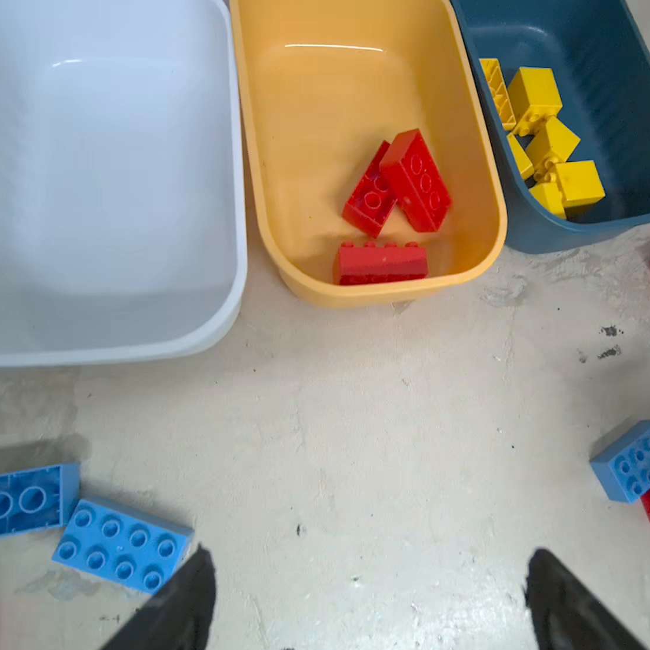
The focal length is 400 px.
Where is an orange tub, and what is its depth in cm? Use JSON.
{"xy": [317, 92], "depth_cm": 32.9}
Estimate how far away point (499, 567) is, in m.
0.279
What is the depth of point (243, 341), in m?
0.280
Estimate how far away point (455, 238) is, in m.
0.313
